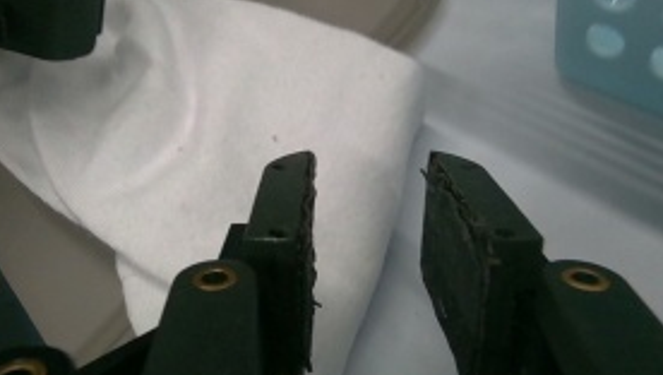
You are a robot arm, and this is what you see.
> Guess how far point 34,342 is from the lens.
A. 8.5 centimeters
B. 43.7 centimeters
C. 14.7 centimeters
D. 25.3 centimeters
C
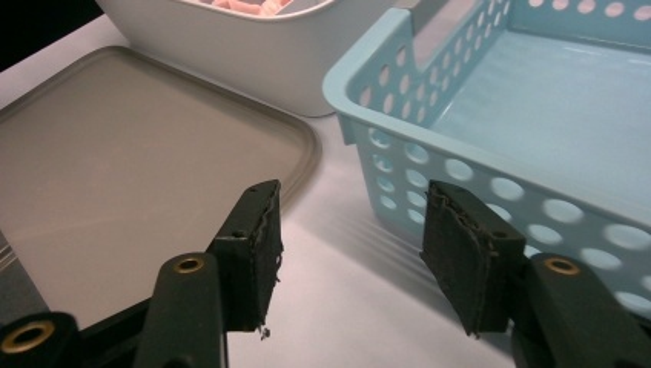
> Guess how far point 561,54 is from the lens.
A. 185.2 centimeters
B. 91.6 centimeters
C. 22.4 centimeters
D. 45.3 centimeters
C
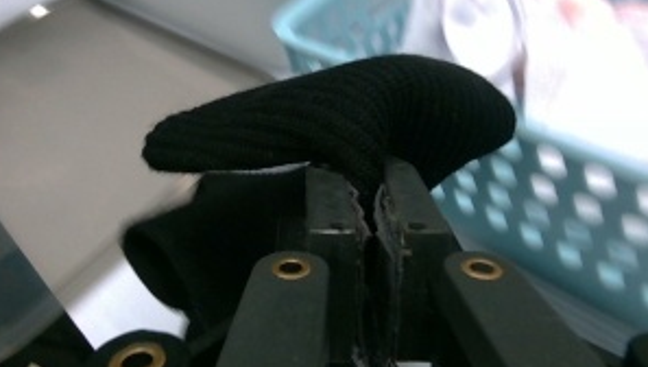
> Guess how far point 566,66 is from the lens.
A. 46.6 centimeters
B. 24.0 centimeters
B
